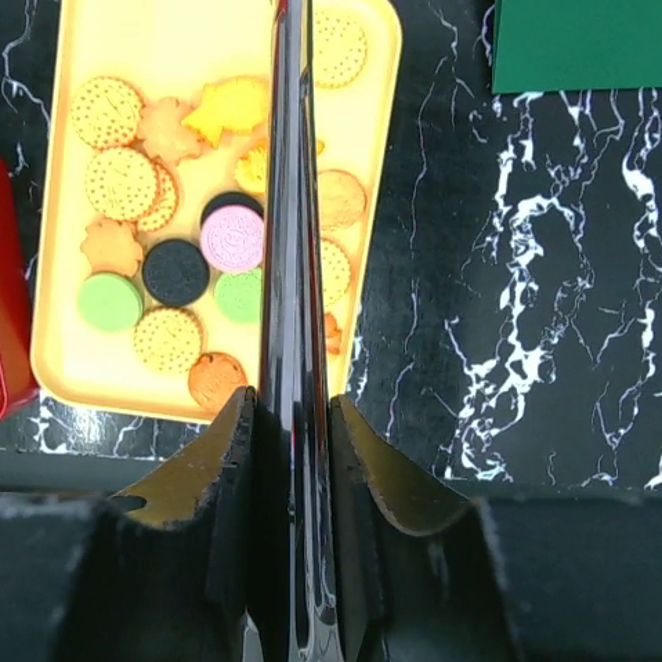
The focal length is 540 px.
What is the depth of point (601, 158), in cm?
38.6
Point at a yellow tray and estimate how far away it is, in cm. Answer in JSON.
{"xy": [165, 46], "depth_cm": 35.8}
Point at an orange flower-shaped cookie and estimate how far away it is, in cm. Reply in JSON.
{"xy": [109, 246], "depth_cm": 35.9}
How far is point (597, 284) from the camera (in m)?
0.399
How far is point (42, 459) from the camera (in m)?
0.408
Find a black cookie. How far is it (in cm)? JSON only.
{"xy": [174, 268], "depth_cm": 36.7}
